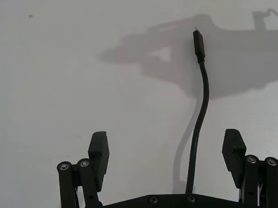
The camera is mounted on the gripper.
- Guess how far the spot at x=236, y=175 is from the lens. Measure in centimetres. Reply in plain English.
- The spot at x=236, y=175 has a depth from the camera of 14.6 centimeters.
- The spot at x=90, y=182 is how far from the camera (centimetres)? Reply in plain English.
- The depth of the spot at x=90, y=182 is 14.3 centimeters.
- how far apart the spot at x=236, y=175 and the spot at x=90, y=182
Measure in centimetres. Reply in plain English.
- The distance of the spot at x=236, y=175 from the spot at x=90, y=182 is about 8.4 centimeters.
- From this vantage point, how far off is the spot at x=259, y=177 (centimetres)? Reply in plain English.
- Along the camera's viewing axis, the spot at x=259, y=177 is 14.0 centimeters out.
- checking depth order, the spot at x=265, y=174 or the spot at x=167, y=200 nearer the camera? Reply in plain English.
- Out of the spot at x=265, y=174 and the spot at x=167, y=200, closest to the camera is the spot at x=167, y=200.
